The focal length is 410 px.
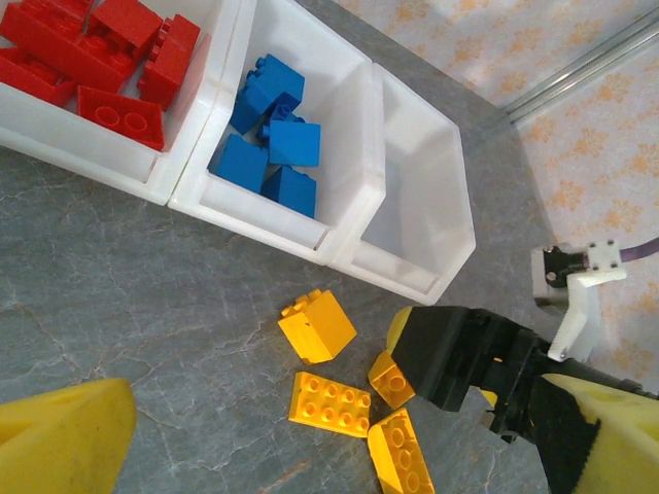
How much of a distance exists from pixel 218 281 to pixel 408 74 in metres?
0.437

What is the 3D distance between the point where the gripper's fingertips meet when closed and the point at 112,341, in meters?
0.176

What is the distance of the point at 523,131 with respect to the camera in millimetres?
800

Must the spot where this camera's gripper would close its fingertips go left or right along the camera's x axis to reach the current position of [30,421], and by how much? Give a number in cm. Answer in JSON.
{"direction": "left", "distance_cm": 5.3}

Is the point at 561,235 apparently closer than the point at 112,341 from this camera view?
No

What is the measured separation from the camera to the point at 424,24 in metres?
0.600

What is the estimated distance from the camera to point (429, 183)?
1.327 feet

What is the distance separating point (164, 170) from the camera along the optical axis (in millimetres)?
230

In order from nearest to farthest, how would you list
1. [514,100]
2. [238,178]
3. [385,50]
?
1. [238,178]
2. [385,50]
3. [514,100]

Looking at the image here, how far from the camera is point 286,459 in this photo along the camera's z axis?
0.851 feet

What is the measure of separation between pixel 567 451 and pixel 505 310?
454mm

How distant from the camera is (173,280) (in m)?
0.256

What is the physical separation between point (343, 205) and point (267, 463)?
0.178 metres

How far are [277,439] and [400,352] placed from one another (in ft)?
0.319

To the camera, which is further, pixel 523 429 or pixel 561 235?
pixel 561 235

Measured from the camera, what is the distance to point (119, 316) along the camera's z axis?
0.229m

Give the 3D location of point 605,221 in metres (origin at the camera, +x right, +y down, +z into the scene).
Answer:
(0.465, -0.043, 0.662)

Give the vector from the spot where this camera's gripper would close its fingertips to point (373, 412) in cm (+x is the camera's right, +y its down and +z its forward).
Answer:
(3.7, 9.3, 22.1)

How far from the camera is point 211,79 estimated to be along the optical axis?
0.229 meters

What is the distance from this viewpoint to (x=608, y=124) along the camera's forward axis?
0.681m

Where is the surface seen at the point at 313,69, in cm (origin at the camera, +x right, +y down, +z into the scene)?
(-1.0, -15.6, 35.2)

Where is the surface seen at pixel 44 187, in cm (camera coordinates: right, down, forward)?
(-16.0, -3.4, 22.9)

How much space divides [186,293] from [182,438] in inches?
3.34

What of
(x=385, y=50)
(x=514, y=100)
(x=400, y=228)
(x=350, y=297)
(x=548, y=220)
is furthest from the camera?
(x=514, y=100)

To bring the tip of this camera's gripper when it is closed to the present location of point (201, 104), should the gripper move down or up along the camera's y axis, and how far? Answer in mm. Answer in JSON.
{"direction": "up", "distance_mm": 113}

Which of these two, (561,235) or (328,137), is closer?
(328,137)

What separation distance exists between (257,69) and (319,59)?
0.061 m
